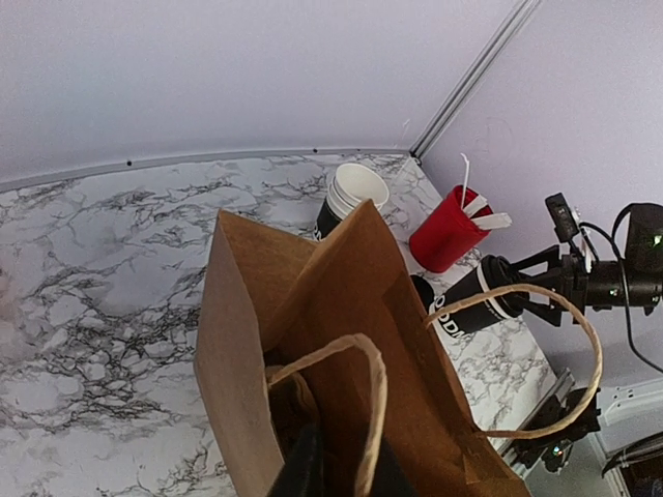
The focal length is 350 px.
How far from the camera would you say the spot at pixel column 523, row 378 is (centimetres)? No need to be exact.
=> 63 centimetres
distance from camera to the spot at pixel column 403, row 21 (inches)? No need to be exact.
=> 22 inches
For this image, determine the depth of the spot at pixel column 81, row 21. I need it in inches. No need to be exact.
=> 12 inches
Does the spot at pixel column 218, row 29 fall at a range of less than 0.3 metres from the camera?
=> nope
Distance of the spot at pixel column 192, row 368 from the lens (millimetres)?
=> 408 millimetres
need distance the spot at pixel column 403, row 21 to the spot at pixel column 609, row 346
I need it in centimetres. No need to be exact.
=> 83 centimetres
